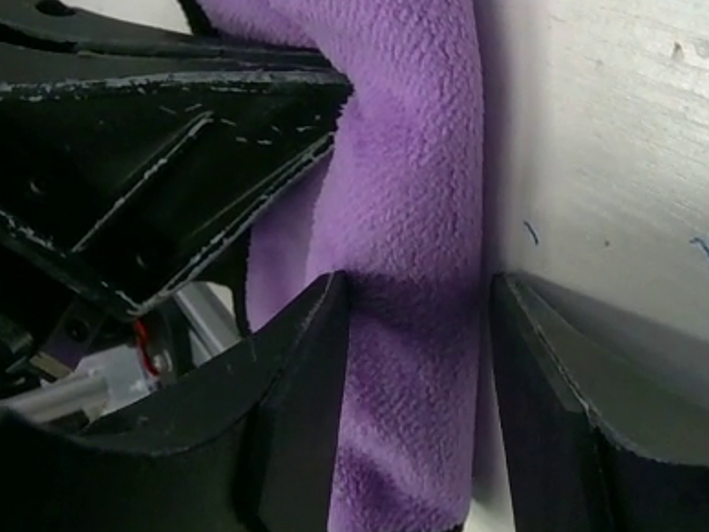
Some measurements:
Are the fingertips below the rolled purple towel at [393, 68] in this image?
Yes.
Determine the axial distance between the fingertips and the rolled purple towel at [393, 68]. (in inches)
Projected onto the approach axis, the distance from the fingertips to the rolled purple towel at [393, 68] comes to 0.8 in.
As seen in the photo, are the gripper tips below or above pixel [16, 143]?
In the photo, the gripper tips are below pixel [16, 143].
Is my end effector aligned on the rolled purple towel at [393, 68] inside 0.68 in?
No
